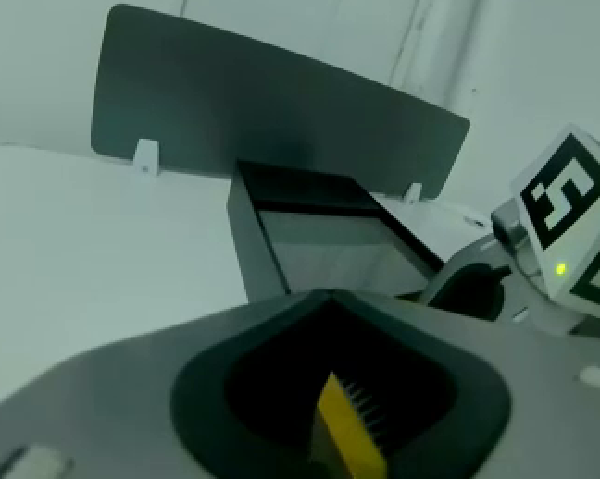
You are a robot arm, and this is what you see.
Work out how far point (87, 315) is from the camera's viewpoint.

21.7 centimetres from the camera.

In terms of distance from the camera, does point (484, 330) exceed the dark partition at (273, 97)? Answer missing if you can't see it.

Nope.

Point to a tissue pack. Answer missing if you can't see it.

missing

